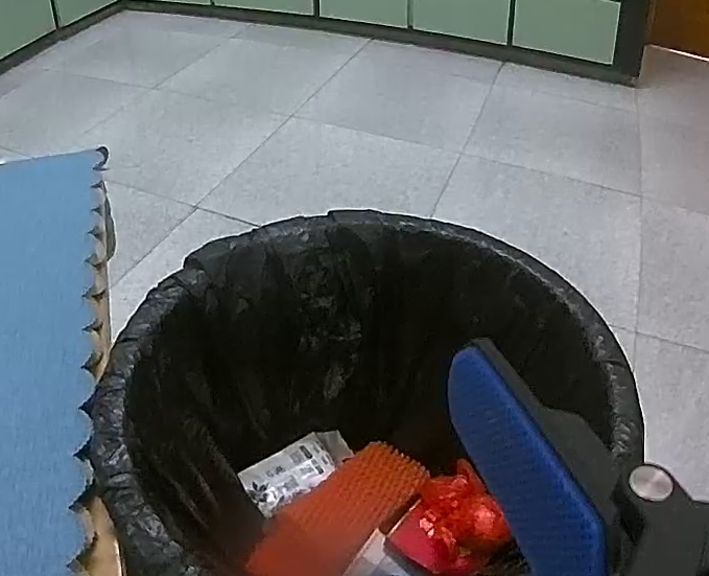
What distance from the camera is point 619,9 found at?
5.865ft

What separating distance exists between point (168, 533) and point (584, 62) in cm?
202.9

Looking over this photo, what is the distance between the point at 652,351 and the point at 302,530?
33.45 inches

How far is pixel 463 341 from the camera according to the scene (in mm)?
527

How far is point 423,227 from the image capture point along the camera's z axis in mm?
515

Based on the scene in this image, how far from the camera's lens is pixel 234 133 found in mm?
1645

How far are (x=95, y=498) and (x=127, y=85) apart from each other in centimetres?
179.8

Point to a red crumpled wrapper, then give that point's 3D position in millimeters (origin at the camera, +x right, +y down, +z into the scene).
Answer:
(464,519), at (93, 182, 481)

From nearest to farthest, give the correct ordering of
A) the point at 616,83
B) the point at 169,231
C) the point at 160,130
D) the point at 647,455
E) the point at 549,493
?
the point at 549,493 < the point at 647,455 < the point at 169,231 < the point at 160,130 < the point at 616,83

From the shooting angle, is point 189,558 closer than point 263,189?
Yes

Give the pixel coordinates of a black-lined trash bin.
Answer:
(187, 325)

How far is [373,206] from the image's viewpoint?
4.639ft

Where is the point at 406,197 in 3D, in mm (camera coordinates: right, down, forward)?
(120, -201, 1448)

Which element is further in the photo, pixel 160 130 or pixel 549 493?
pixel 160 130

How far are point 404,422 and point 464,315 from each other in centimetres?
12.8

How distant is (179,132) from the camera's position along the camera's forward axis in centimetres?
163.9

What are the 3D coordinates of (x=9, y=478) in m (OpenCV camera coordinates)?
(-0.192, 0.120, 0.328)

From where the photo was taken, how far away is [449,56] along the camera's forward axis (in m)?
2.066

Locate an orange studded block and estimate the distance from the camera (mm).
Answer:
(333,508), 529 mm

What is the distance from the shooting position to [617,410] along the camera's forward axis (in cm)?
38.6
